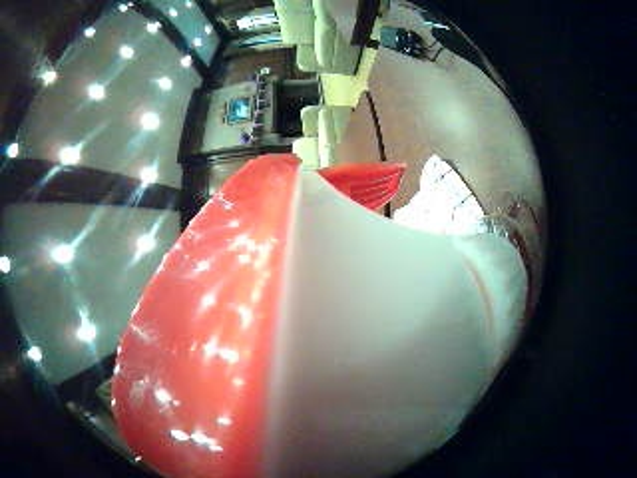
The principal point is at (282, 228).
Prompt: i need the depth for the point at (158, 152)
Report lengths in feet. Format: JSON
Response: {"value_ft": 10.0}

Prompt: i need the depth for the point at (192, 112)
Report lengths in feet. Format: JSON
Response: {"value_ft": 12.1}

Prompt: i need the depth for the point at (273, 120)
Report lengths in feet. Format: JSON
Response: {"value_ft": 11.4}

